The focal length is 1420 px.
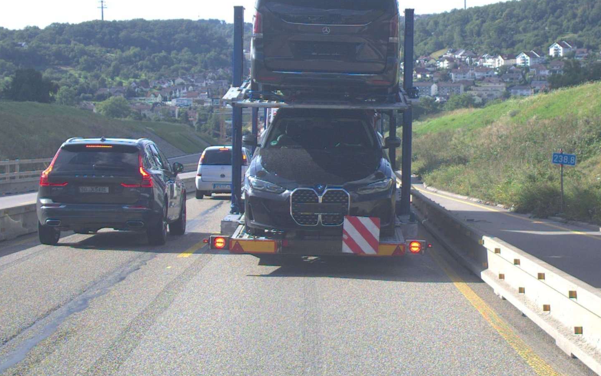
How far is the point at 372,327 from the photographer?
11992 mm

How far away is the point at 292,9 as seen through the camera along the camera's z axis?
16.6 meters

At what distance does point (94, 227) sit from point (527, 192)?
18.3 metres

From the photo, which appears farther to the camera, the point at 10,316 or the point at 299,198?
the point at 299,198

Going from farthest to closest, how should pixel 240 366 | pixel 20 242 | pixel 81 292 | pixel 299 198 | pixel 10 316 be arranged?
pixel 20 242, pixel 299 198, pixel 81 292, pixel 10 316, pixel 240 366

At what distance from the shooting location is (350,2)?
16.8m

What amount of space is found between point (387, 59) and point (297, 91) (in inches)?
75.4

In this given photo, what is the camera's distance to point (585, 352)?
10.0 metres

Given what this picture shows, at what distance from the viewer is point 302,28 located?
16.9 meters

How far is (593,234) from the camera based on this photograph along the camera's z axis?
2550 cm

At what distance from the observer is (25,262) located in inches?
717

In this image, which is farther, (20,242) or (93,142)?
(20,242)

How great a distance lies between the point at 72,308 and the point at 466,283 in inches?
193

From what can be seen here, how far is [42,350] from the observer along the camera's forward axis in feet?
34.2

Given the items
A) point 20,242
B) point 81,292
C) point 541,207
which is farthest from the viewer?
point 541,207

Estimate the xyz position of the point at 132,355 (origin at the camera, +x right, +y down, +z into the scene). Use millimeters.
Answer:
(-1209, 1196, 10269)

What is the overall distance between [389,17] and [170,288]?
4.20 meters

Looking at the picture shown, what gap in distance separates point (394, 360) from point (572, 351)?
1.42 metres

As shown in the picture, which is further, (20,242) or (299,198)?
(20,242)

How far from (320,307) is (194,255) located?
20.6 ft

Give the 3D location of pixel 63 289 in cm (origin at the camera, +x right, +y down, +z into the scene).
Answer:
(-247, 105, 1485)

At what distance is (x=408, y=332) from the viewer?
11565 mm

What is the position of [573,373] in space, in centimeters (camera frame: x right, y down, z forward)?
(184, 124, 958)
